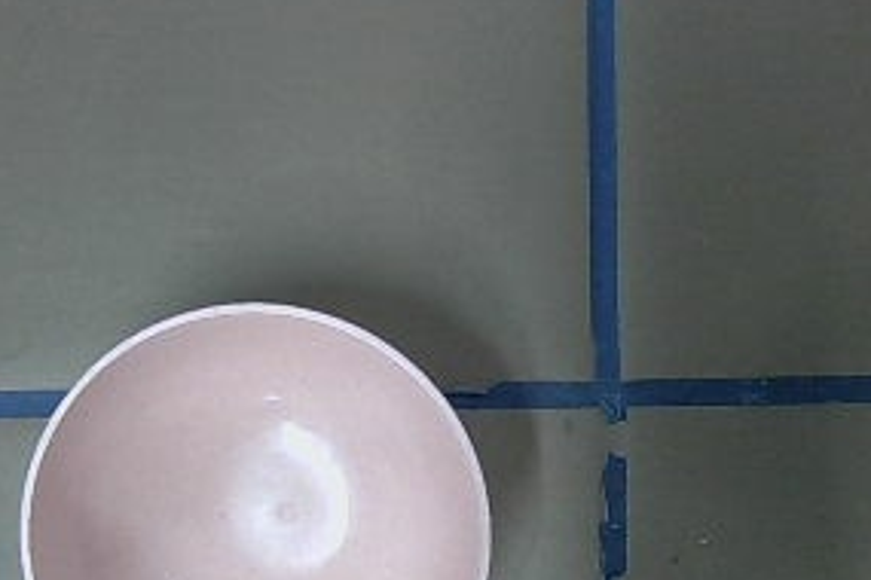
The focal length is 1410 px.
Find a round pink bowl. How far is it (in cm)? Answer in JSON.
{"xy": [258, 523], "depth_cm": 51.1}
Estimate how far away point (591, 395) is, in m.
0.514
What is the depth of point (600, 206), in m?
0.510
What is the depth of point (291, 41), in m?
0.507
